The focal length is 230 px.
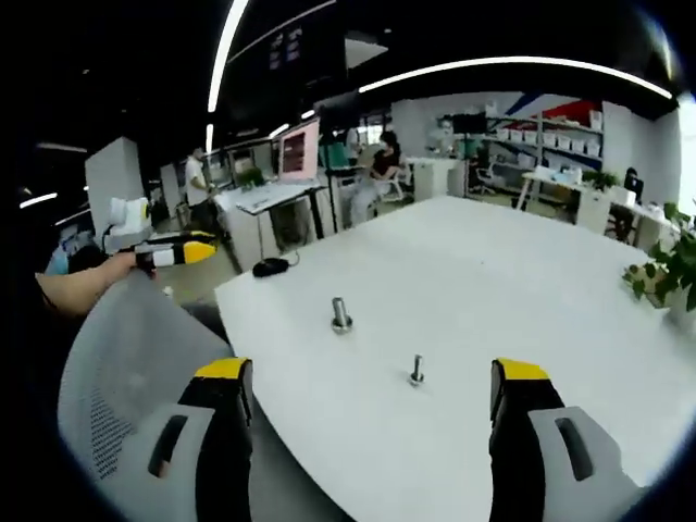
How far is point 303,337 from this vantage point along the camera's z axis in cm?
39.1

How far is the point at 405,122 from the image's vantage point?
5.30 meters

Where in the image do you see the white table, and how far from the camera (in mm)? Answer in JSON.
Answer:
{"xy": [489, 271], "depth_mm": 502}

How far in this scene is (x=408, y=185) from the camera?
3574mm

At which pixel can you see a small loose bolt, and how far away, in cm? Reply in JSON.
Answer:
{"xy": [417, 371], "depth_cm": 27.5}

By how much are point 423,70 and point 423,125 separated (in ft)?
6.34

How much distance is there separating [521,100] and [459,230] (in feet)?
16.68

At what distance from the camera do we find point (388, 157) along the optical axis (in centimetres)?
246.1

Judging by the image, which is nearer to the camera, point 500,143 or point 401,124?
point 500,143

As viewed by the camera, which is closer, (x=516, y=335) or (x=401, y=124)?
(x=516, y=335)

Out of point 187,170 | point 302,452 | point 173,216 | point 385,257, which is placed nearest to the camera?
point 302,452

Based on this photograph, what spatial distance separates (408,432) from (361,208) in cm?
242.0

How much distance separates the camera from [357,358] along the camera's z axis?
33.8 cm

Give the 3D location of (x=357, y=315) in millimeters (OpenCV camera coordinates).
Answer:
(-10, 105, 430)

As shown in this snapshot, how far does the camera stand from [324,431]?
0.23 metres

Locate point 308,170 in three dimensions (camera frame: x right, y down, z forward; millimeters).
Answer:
(-200, -333, 785)

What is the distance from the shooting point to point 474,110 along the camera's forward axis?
4.08 metres

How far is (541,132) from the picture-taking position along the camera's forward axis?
118.81 inches

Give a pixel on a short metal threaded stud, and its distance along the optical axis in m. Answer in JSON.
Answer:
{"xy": [339, 314], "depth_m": 0.377}

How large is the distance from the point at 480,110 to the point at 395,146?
3458 millimetres
